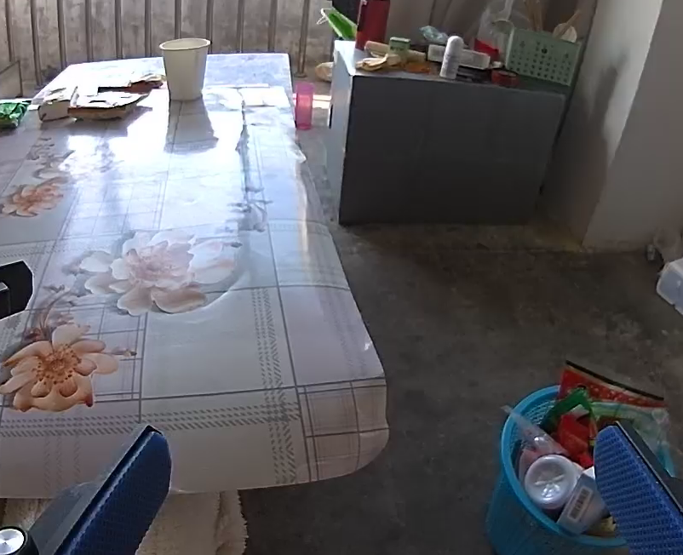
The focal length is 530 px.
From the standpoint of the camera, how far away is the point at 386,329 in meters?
1.052

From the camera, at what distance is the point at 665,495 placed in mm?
77

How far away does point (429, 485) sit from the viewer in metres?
0.775

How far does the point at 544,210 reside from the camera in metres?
1.499

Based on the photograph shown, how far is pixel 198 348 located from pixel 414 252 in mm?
974

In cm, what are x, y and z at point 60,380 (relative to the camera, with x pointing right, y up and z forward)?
(-18.8, -6.7, 30.9)

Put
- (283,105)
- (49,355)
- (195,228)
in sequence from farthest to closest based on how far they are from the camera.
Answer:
(283,105)
(195,228)
(49,355)

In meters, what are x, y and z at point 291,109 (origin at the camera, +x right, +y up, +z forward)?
(-0.079, 0.257, 0.772)

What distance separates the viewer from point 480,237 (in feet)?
4.429

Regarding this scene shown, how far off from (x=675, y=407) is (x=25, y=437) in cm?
111.5

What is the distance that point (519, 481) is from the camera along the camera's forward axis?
56.2 cm

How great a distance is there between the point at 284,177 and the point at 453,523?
56.0cm

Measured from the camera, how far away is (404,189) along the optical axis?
4.244 ft

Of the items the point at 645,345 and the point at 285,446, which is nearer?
the point at 285,446

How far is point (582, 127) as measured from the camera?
1312 millimetres

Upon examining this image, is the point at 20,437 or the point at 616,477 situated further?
the point at 20,437

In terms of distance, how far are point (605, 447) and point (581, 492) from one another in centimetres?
47.6

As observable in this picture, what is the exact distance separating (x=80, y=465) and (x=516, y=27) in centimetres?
127.0

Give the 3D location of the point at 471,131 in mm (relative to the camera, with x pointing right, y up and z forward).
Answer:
(310, 356, 1206)

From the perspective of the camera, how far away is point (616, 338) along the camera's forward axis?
3.514 ft

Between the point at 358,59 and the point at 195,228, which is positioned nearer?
the point at 195,228

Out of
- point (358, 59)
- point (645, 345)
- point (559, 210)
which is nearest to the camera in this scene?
point (645, 345)

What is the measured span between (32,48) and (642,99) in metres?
2.479
